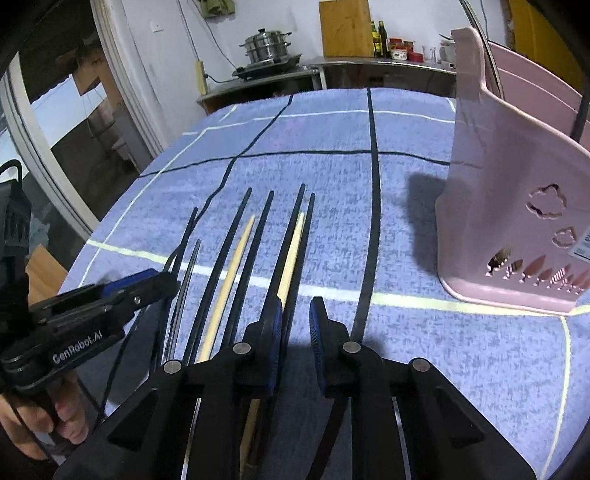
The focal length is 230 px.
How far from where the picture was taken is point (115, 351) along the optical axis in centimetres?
13.1

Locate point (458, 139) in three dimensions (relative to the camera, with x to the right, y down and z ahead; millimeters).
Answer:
(100, -66, 99)

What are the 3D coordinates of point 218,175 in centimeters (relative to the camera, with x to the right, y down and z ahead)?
(-9.0, -8.7, 25.2)

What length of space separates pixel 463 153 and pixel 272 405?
0.560ft

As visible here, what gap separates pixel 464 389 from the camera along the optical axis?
0.074 m

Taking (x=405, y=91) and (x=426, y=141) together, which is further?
(x=405, y=91)

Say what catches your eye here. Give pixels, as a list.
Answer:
- pink holder [509,207]

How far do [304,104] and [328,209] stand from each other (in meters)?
0.313

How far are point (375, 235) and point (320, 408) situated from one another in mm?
114

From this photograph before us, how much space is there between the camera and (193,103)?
103.5cm

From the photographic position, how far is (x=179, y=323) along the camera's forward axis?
14.0 centimetres

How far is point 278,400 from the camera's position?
9.8 cm

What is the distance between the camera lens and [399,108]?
29.2cm

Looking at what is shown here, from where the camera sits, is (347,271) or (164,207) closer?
(347,271)

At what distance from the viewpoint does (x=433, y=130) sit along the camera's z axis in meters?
0.231

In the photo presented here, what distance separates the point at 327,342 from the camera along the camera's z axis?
0.080m

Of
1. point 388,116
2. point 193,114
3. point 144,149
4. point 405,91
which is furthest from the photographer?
point 144,149

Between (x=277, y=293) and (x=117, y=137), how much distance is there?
136.93 inches
